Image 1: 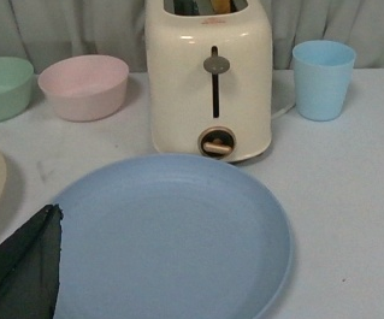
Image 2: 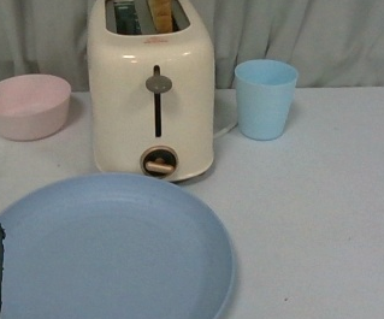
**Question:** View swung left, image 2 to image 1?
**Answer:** yes

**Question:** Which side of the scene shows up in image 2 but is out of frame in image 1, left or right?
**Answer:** right

